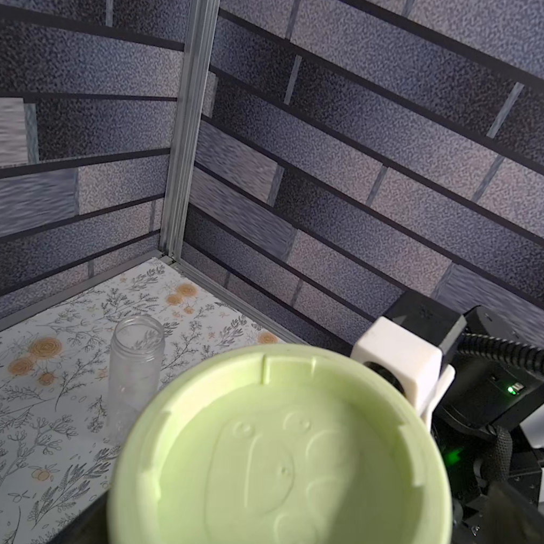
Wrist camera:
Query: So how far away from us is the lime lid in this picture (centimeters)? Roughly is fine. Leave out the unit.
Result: 8
